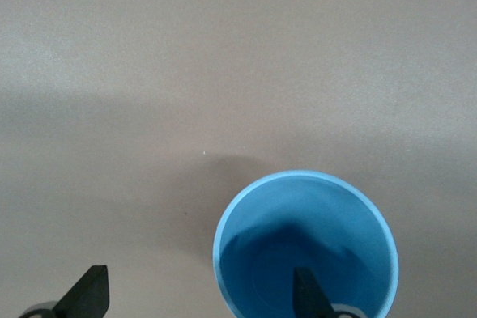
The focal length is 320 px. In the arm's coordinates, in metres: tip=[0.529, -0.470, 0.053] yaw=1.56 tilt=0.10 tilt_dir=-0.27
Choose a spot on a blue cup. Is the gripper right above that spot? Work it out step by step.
Blue cup: pixel (295, 218)
Spot straight below the gripper: (208, 237)
Gap right in the image ≈ 0.054 m
Gap up in the image ≈ 0.028 m
Image right, in the arm's axes = (cos(yaw), sin(yaw)) = (cos(1.56), sin(1.56)) = (0.011, 1.000)
Image up, in the arm's axes = (-sin(yaw), cos(yaw)) = (-1.000, 0.011)
Move = gap right × image right + gap up × image up = 0.054 × (0.011, 1.000) + 0.028 × (-1.000, 0.011) = (-0.027, 0.054) m
Goal = tip + move = (0.529, -0.470) + (-0.027, 0.054) = (0.502, -0.416) m
Distance to move = √((-0.027)² + 0.054²) = 0.060 m
Lined up (within 0.02 m)? 0.060 ≥ 0.02, so no
